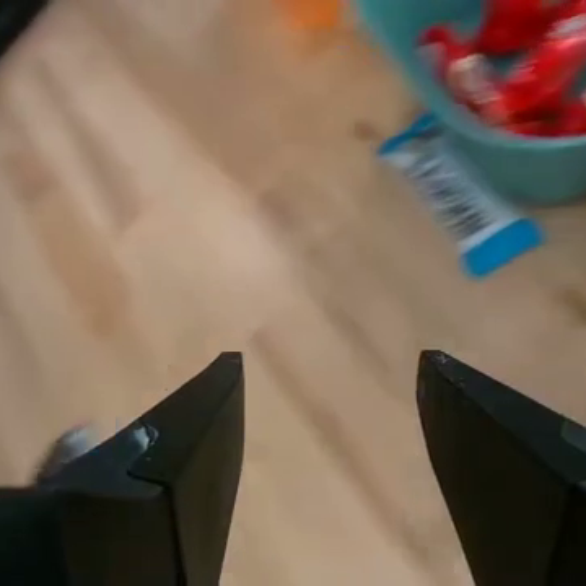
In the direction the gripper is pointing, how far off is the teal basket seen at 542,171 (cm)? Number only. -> 10.2
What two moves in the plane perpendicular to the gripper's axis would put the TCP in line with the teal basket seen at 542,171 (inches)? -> right: 3.2, up: 1.1
